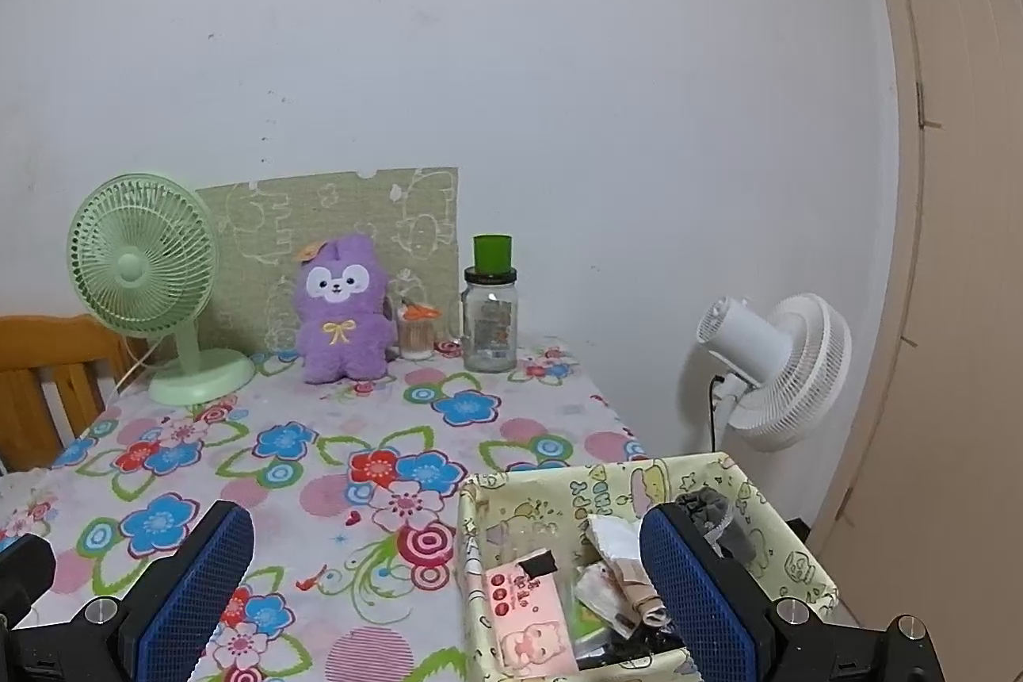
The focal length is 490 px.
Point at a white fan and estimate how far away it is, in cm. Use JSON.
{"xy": [786, 361], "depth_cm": 67.4}
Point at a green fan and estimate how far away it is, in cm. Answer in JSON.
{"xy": [143, 235], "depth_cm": 49.0}
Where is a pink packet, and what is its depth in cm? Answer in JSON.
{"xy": [530, 626], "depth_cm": 24.0}
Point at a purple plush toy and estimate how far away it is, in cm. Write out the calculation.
Location: (345, 332)
Endpoints: (296, 311), (382, 305)
Size in pixels = sqrt((382 - 296)^2 + (311 - 305)^2) = 86 px
Real size: about 12.8 cm
Depth = focal length * real size / size in pixels = 490 * 12.8 / 86 = 72.9 cm
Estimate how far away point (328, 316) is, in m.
0.670
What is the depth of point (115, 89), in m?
0.590
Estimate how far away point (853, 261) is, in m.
0.830
